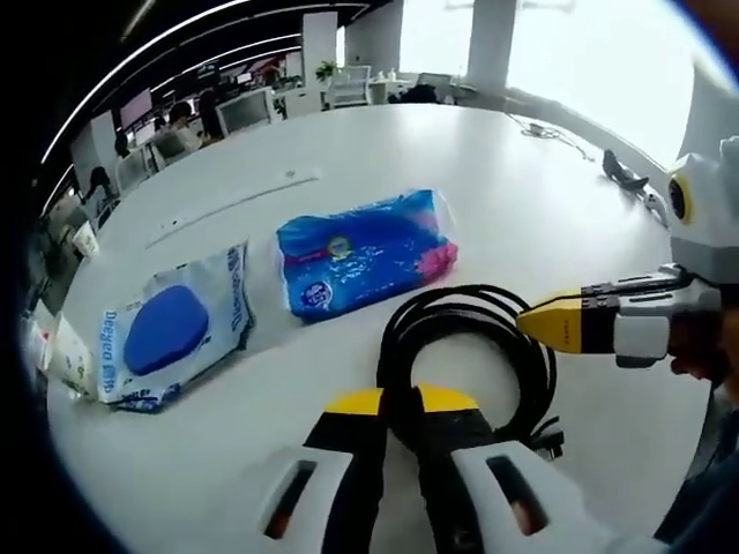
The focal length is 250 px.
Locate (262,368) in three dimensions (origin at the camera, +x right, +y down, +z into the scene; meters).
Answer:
(-0.084, 0.055, 0.136)

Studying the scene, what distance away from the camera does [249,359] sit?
0.456 ft

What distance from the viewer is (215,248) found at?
8.25 inches

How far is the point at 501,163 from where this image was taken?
1.194 ft

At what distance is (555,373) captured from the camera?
123 millimetres

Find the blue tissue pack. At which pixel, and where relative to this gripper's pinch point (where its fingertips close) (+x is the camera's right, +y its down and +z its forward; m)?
(364,252), offset (-0.020, -0.076, 0.065)

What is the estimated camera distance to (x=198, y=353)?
0.128 m

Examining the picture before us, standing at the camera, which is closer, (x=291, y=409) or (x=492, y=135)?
(x=291, y=409)

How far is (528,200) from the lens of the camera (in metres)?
0.282

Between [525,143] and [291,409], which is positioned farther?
[525,143]

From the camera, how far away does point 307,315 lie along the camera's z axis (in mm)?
156

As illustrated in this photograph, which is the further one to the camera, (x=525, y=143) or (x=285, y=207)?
(x=525, y=143)

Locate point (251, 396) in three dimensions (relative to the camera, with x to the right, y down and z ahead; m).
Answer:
(-0.089, 0.070, 0.123)

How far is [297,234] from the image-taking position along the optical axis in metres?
0.157

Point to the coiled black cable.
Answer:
[462,346]

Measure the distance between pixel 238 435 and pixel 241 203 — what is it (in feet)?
0.908

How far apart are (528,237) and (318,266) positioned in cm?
20.9

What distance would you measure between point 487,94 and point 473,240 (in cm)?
235.9

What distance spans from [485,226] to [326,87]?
3.006 meters
